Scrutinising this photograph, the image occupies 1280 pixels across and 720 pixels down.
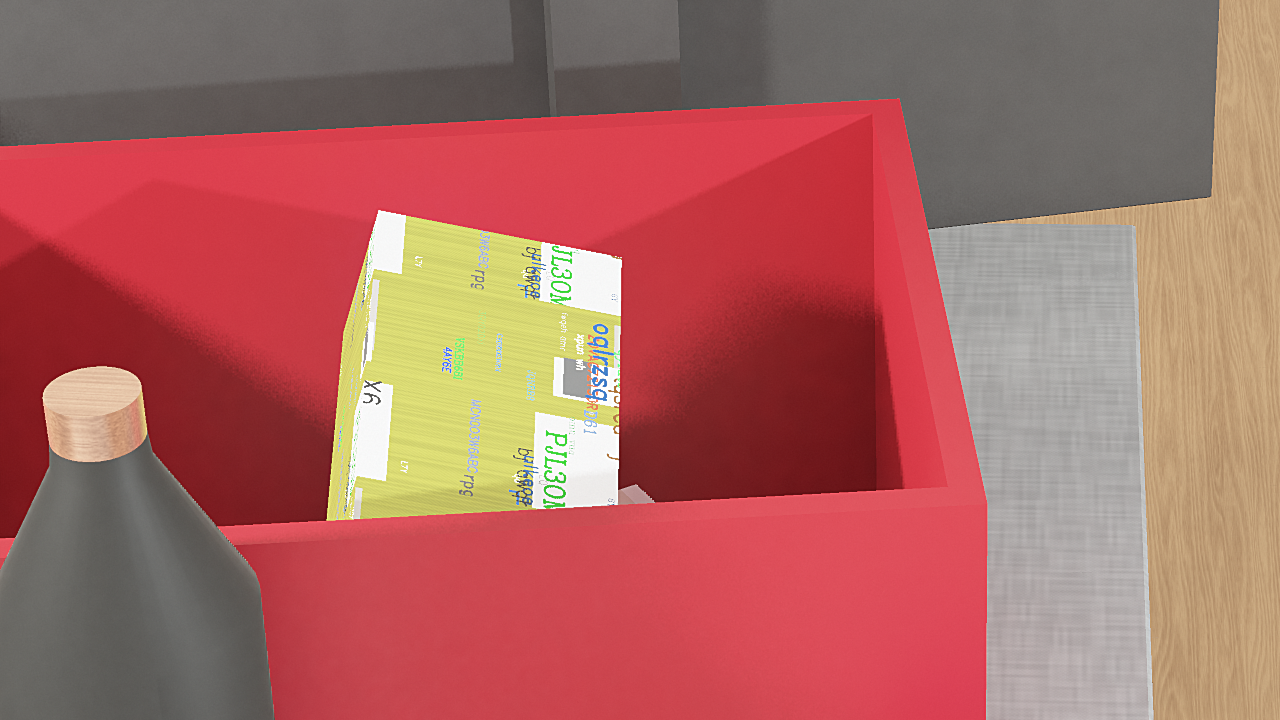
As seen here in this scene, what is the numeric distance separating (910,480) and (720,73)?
0.316m

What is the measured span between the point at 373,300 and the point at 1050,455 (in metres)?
0.425

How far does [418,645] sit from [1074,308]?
610 mm

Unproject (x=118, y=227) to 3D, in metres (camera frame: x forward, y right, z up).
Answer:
(1.485, -0.209, 0.053)

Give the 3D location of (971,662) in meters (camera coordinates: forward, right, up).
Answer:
(1.255, 0.112, -0.102)

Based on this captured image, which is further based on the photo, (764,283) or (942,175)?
(942,175)

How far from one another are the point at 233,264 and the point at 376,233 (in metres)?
0.140

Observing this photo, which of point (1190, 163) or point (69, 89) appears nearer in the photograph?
point (69, 89)

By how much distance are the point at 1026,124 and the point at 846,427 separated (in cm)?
21.0

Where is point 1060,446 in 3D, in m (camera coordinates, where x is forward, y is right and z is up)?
(1.666, 0.189, -0.039)

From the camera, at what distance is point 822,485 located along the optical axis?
1559 millimetres

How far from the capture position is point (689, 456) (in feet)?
5.084

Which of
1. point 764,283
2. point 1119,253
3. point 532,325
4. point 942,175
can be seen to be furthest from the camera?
point 1119,253

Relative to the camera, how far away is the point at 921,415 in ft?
4.334

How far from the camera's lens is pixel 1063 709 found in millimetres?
1494

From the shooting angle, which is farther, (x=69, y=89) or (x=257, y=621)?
(x=69, y=89)

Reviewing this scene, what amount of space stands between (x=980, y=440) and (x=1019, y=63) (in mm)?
170

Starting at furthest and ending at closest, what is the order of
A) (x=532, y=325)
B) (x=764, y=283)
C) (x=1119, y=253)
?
(x=1119, y=253), (x=764, y=283), (x=532, y=325)

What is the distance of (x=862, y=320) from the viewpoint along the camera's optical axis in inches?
59.82

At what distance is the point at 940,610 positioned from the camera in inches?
48.98

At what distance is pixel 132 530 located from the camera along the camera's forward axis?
1.133 meters

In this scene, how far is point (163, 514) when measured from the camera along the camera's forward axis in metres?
1.140

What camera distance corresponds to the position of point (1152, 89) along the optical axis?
1.680m
